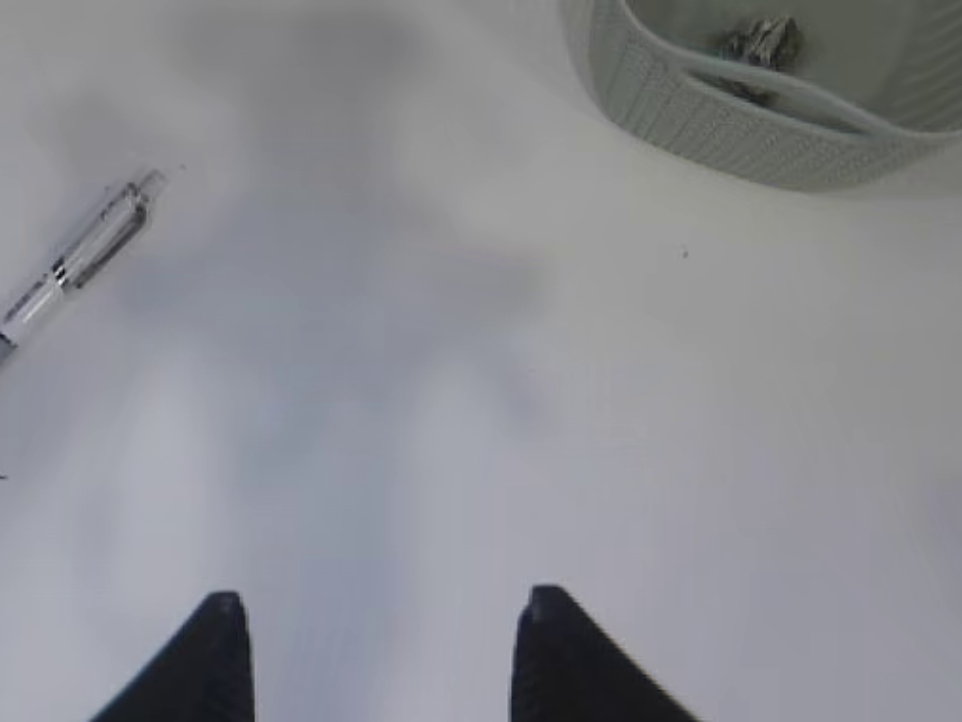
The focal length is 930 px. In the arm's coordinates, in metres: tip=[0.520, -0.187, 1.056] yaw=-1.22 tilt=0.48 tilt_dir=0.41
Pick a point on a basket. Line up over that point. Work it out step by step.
Basket: at (727, 114)
Spot straight below the gripper: (384, 511)
Error right in the picture ≈ 0.124 m
Error up in the picture ≈ 0.145 m
Picture right, in the arm's axes = (cos(yaw), sin(yaw)) = (cos(-1.22), sin(-1.22)) = (0.344, -0.939)
Picture up, in the arm's axes = (-sin(yaw), cos(yaw)) = (0.939, 0.344)
Move = error right · picture right + error up · picture up = 0.124 · (0.344, -0.939) + 0.145 · (0.939, 0.344) = (0.179, -0.067) m
Goal = tip + move = (0.520, -0.187) + (0.179, -0.067) = (0.699, -0.254) m
Distance to move = √(0.179² + (-0.067)²) = 0.191 m
Lined up to begin with (within 0.02 m)? 0.191 ≥ 0.02, so no
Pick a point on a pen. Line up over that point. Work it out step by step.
Pen: at (33, 306)
Spot straight below the gripper: (384, 511)
Error right in the picture ≈ -0.147 m
Error up in the picture ≈ 0.087 m
Picture right, in the arm's axes = (cos(yaw), sin(yaw)) = (cos(-1.22), sin(-1.22)) = (0.344, -0.939)
Picture up, in the arm's axes = (-sin(yaw), cos(yaw)) = (0.939, 0.344)
Move = error right · picture right + error up · picture up = -0.147 · (0.344, -0.939) + 0.087 · (0.939, 0.344) = (0.031, 0.168) m
Goal = tip + move = (0.520, -0.187) + (0.031, 0.168) = (0.551, -0.019) m
Distance to move = √(0.031² + 0.168²) = 0.171 m
Lined up to begin with (within 0.02 m)? 0.171 ≥ 0.02, so no
